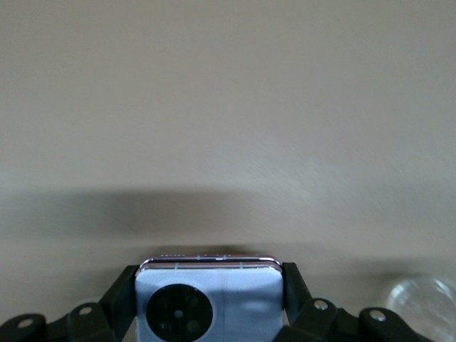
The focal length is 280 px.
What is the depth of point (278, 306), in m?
0.141
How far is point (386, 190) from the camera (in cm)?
19.9
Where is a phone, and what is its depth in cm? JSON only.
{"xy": [208, 301], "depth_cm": 13.6}
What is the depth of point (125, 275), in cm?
13.9
